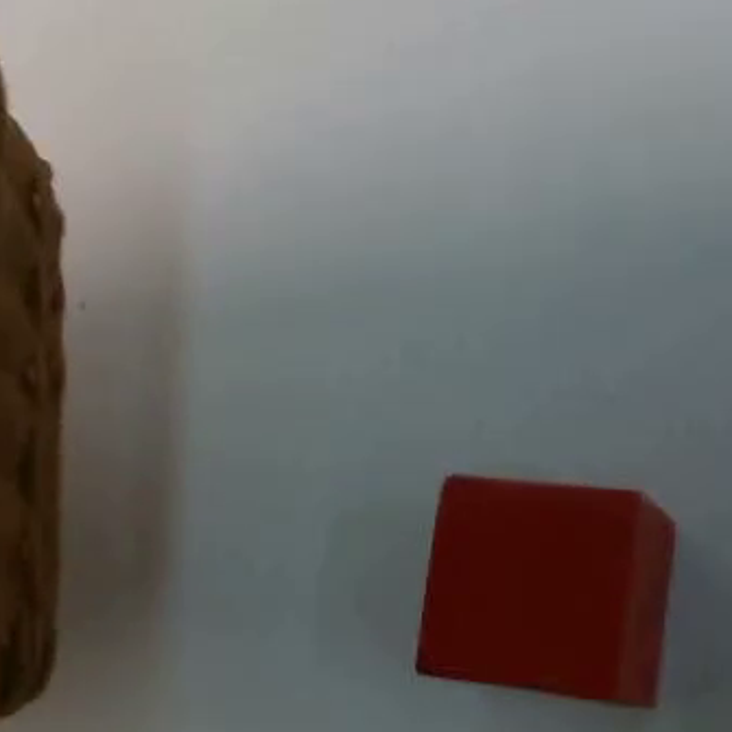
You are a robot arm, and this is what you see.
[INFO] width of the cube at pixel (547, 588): 0.063m
